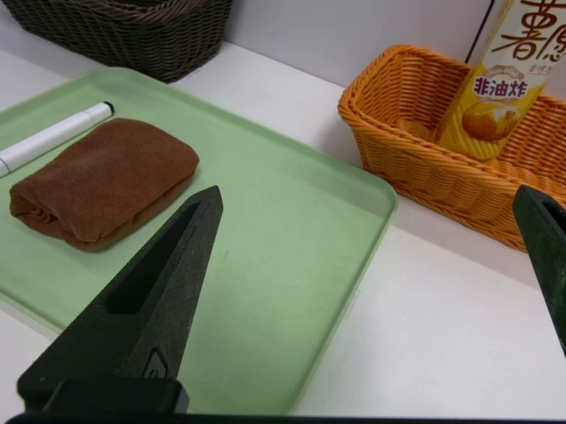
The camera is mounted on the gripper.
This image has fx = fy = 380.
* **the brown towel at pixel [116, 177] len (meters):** 0.13
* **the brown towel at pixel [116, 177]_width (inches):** 3
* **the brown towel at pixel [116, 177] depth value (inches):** 11
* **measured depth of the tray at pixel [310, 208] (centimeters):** 36
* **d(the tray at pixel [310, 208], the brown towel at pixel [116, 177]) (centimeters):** 16
